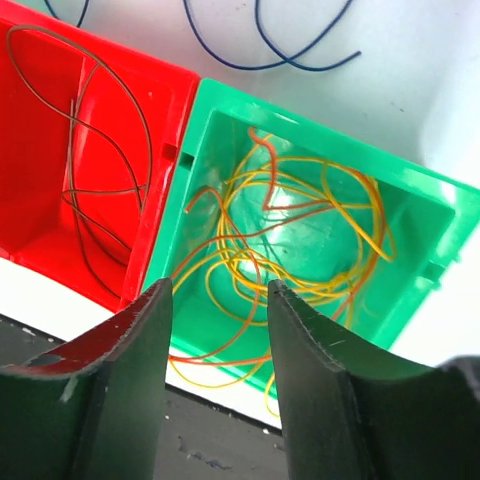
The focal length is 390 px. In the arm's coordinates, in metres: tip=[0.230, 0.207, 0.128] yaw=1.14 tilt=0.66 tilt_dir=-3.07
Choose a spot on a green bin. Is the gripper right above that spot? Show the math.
Green bin: at (425, 229)
Going straight down, the gripper lands at: (282, 217)
Error right in the picture ≈ 0.074 m
Error up in the picture ≈ 0.015 m (measured parallel to the ground, though from here the point appears below the landing spot)
Picture right, in the arm's axes = (cos(yaw), sin(yaw)) = (cos(1.14), sin(1.14)) = (0.418, 0.909)
Picture up, in the arm's axes = (-sin(yaw), cos(yaw)) = (-0.909, 0.418)
Move = error right × picture right + error up × picture up = 0.074 × (0.418, 0.909) + 0.015 × (-0.909, 0.418) = (0.017, 0.074) m
Goal = tip + move = (0.230, 0.207) + (0.017, 0.074) = (0.247, 0.281) m
Length of the move = √(0.017² + 0.074²) = 0.076 m
Lined up (within 0.02 m)? 0.076 ≥ 0.02, so no
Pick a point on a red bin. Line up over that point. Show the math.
Red bin: at (88, 239)
Going straight down, the gripper lands at: (282, 217)
Error right in the picture ≈ -0.147 m
Error up in the picture ≈ -0.027 m
Picture right, in the arm's axes = (cos(yaw), sin(yaw)) = (cos(1.14), sin(1.14)) = (0.418, 0.909)
Picture up, in the arm's axes = (-sin(yaw), cos(yaw)) = (-0.909, 0.418)
Move = error right × picture right + error up × picture up = -0.147 × (0.418, 0.909) + (-0.027) × (-0.909, 0.418) = (-0.037, -0.145) m
Goal = tip + move = (0.230, 0.207) + (-0.037, -0.145) = (0.193, 0.062) m
Length of the move = √((-0.037)² + (-0.145)²) = 0.150 m
Lined up before moving (within 0.02 m)? 0.150 ≥ 0.02, so no
